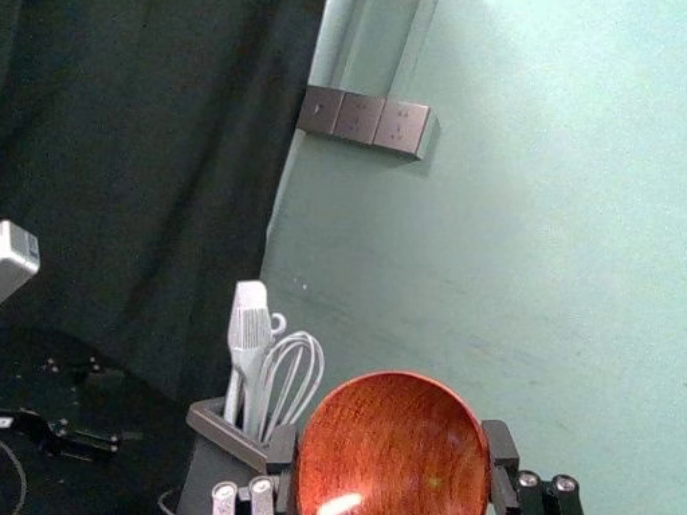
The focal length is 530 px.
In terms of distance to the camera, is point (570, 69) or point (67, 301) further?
point (67, 301)

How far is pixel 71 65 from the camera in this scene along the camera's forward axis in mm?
778

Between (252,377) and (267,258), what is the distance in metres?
0.678

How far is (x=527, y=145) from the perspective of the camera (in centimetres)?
84.6

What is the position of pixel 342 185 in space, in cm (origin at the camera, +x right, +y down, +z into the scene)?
(-0.1, -13.6, 100.0)

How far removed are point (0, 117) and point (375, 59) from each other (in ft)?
2.035

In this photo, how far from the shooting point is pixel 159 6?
83.7 cm

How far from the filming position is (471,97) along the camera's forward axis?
2.937 feet

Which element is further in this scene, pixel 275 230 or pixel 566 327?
pixel 275 230

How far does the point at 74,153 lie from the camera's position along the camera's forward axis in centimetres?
82.0

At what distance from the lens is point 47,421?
1.365ft

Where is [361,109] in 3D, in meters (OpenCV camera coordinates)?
(0.033, -0.270, 0.956)

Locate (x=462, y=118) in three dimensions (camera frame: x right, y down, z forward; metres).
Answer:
(0.204, -0.239, 0.900)

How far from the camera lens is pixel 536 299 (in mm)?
824

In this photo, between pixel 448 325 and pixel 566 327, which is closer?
pixel 566 327

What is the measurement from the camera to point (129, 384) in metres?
0.790

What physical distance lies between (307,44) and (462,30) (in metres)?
0.296

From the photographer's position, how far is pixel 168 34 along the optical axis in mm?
858

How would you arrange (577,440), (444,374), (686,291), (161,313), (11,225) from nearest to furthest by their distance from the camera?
(11,225), (686,291), (577,440), (444,374), (161,313)

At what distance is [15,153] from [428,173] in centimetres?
64.3

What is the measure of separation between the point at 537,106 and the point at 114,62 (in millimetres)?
672

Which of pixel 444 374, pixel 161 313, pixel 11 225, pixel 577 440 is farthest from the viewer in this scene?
pixel 161 313

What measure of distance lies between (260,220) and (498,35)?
0.544 meters
